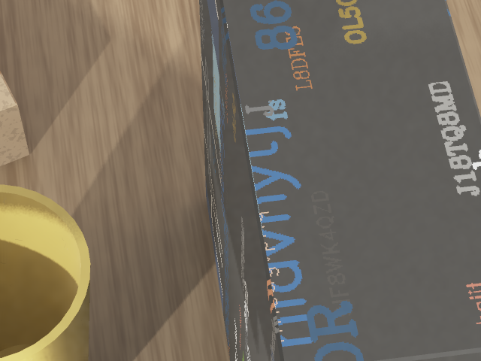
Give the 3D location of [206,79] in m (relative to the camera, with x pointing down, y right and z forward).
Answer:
(-0.035, -0.012, 0.452)

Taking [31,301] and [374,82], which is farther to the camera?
[31,301]

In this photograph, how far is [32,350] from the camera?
40.0 cm

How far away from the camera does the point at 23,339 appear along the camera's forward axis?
50.2 centimetres

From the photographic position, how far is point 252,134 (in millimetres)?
326

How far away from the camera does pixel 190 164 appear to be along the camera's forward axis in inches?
21.90

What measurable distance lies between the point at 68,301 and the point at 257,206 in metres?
0.17

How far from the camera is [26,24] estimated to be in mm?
599

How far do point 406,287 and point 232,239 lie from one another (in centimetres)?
11.4

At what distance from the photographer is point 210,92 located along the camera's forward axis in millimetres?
435

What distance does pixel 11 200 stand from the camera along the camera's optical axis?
1.425 feet

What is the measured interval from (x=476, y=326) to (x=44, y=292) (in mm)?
216

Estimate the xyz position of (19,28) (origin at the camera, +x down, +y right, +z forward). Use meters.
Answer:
(-0.070, -0.102, 0.597)

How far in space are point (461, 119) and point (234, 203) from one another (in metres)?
0.08

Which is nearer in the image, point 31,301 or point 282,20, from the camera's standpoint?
point 282,20

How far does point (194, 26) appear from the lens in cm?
59.8

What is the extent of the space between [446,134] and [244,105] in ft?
0.17

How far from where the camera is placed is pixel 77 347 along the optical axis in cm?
43.0

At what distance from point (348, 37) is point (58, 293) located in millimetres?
174

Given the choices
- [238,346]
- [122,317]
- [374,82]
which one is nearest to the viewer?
[374,82]

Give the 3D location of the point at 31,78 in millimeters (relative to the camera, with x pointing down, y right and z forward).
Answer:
(-46, -94, 581)

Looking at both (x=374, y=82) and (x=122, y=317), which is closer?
(x=374, y=82)

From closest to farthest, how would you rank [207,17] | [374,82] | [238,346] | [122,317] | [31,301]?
[374,82] < [207,17] < [238,346] < [31,301] < [122,317]
